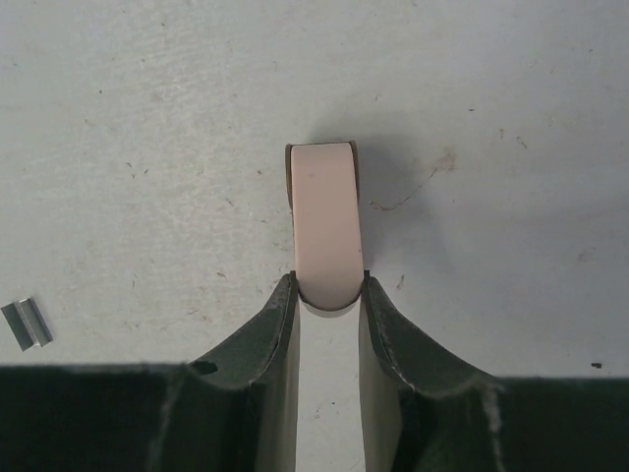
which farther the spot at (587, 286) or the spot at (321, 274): the spot at (587, 286)
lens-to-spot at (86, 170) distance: 20.3 cm
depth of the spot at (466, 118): 16.6 cm
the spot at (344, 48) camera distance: 16.8 cm
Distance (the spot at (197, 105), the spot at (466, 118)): 11.3 cm
